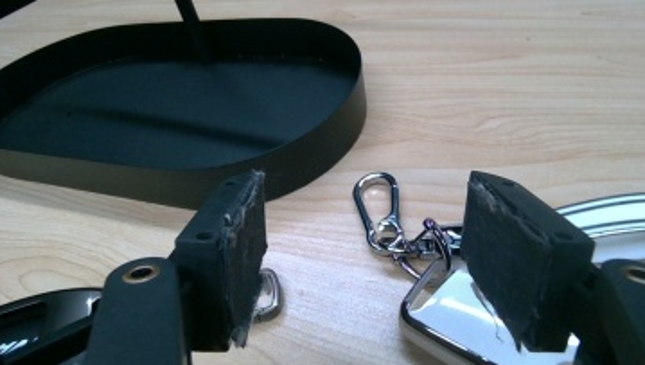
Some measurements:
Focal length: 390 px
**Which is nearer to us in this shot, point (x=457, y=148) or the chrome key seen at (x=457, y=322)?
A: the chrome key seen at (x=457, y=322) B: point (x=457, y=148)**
A

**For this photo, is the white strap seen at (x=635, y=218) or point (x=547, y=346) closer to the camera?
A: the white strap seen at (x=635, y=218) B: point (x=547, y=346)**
B

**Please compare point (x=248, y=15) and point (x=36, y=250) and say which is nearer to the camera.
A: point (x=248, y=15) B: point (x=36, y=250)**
B

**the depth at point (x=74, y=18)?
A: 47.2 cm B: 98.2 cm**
A

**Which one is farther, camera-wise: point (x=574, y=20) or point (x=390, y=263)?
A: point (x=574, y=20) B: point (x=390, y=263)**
A

